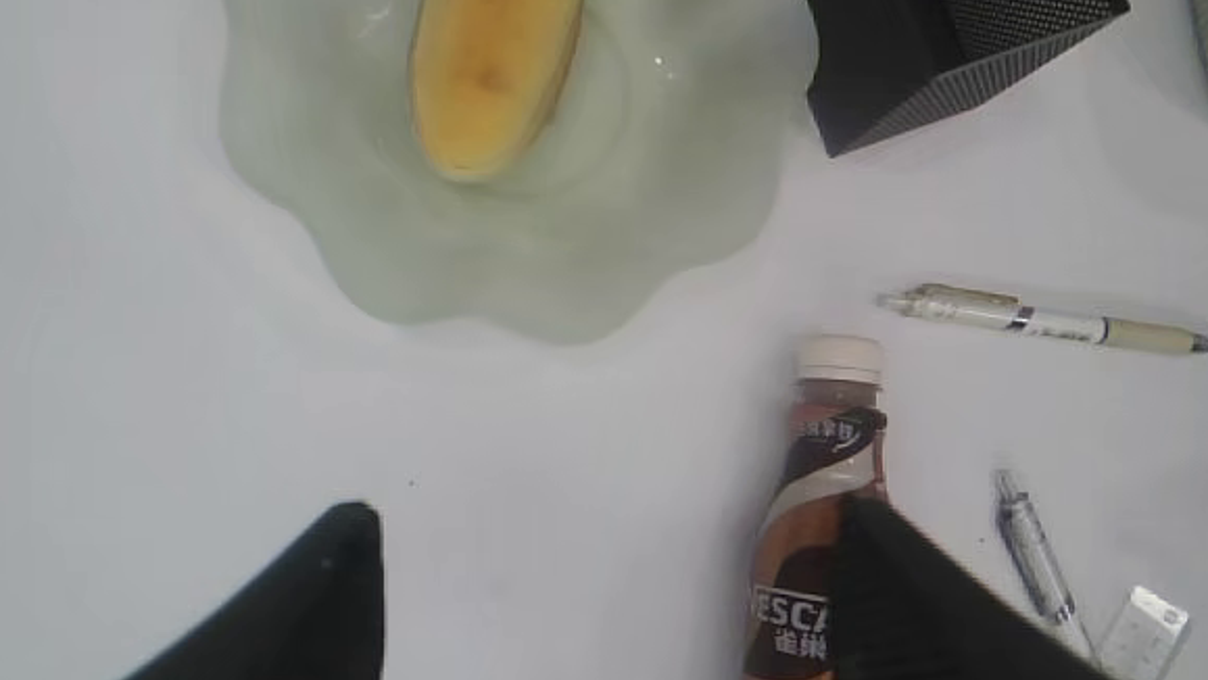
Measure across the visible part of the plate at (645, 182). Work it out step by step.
Physical span ~ 20.8 cm
Edge pixels: (224, 89), (804, 89)
Span in the image = 804 - 224 = 580 px
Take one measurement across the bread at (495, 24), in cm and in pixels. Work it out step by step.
Physical span ~ 5.7 cm
Edge pixels: (420, 6), (574, 44)
Span in the image = sqrt((574 - 420)**2 + (44 - 6)**2) = 159 px
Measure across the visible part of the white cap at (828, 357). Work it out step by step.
Physical span ~ 3.0 cm
Edge pixels: (799, 355), (880, 362)
Span in the image = sqrt((880 - 799)**2 + (362 - 355)**2) = 81 px
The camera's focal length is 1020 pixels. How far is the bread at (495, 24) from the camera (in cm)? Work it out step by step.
Depth = focal length * physical span / span in the image = 1020 * 5.7 / 159 = 36.6 cm
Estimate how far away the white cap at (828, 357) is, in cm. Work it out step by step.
Depth = focal length * physical span / span in the image = 1020 * 3.0 / 81 = 37.8 cm
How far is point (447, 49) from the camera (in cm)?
35.9
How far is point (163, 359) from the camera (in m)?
0.403
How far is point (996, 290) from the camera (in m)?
0.436
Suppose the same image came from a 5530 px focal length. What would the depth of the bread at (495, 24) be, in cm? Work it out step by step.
Depth = focal length * physical span / span in the image = 5530 * 5.7 / 159 = 198.2 cm
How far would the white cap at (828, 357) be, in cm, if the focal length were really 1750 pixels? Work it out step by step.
Depth = focal length * physical span / span in the image = 1750 * 3.0 / 81 = 64.8 cm
